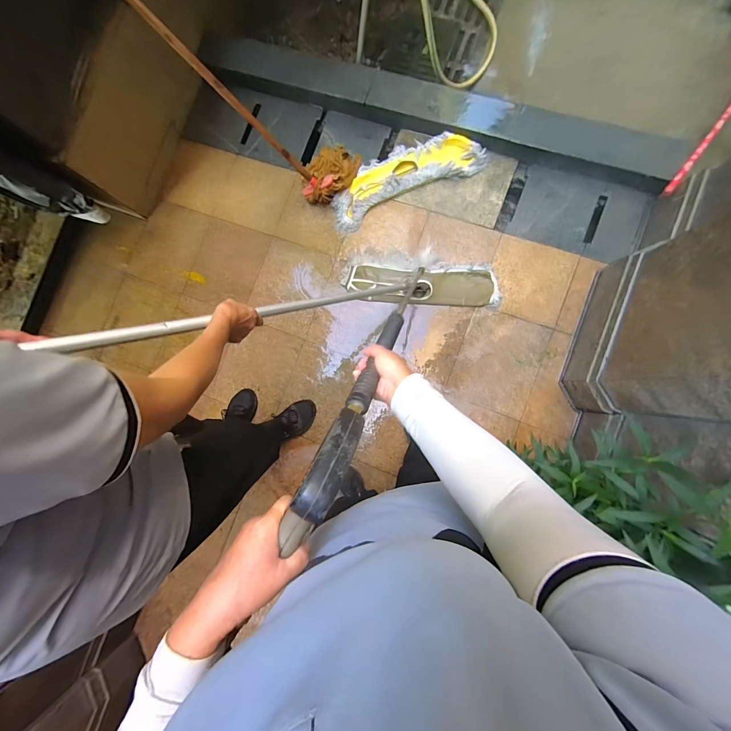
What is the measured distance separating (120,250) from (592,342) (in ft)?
6.438

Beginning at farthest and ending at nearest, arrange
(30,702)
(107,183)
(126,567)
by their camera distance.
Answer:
(107,183), (30,702), (126,567)

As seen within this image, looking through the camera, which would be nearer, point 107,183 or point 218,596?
point 218,596

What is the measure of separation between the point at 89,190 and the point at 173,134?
464mm

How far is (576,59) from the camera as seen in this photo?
5.742 ft

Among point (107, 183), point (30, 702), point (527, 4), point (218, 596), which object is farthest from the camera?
point (527, 4)

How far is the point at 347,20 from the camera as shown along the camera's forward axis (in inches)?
64.22

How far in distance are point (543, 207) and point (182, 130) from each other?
5.372ft

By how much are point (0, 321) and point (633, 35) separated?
3.286 meters

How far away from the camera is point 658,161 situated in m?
1.123

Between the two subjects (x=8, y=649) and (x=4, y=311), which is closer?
(x=8, y=649)

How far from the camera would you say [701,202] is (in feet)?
3.173

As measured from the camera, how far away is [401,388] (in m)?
0.444

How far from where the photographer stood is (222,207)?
1439mm

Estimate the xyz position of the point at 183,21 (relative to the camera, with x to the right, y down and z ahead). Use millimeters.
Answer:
(-744, -1409, 1317)

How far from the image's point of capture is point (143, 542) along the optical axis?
41.3 centimetres

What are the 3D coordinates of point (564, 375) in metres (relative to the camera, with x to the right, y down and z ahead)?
(0.729, 0.037, 1.180)

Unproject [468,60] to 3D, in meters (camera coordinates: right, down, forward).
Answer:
(0.536, -1.577, 1.664)

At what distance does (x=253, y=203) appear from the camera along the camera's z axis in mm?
1417

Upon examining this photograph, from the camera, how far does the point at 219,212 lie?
1.441 m

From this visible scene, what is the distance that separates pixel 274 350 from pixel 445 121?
1.153m

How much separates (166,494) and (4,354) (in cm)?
32.2
